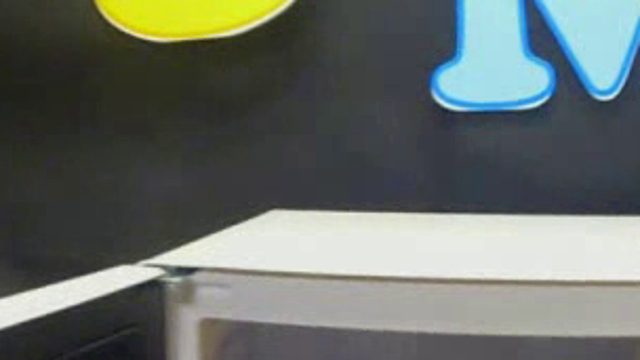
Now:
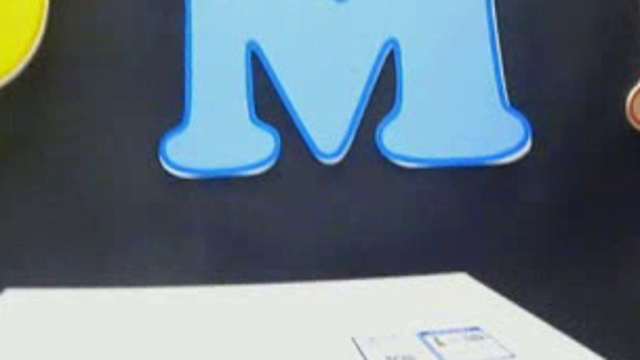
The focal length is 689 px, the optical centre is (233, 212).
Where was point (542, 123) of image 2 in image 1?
out of view
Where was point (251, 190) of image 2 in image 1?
[524, 125]
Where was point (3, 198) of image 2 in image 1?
[270, 132]
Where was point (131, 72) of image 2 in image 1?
[398, 10]
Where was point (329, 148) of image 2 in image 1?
[603, 84]
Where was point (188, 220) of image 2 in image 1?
[459, 152]
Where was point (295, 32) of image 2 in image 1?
out of view
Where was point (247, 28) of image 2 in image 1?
out of view
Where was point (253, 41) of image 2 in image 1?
out of view
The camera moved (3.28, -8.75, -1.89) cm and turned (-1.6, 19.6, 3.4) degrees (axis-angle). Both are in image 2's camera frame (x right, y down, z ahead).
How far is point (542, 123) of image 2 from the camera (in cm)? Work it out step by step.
In image 1: out of view, so can't triangulate
Depth ≈ 61.3 cm
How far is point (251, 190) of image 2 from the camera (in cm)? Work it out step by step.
In image 1: (524, 125)
Lens distortion: too large to triangulate
Depth ≈ 63.4 cm
